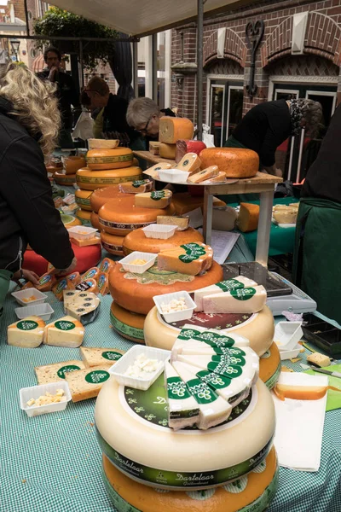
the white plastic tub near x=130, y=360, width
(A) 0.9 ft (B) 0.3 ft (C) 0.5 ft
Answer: B
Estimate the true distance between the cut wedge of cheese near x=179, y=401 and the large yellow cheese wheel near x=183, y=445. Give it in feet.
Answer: 0.3 ft.
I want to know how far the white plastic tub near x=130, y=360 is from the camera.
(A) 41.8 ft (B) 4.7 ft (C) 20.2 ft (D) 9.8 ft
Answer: B
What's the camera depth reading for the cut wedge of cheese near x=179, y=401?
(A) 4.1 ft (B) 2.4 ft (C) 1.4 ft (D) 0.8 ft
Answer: A
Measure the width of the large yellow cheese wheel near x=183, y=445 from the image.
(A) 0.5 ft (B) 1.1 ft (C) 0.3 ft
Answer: B
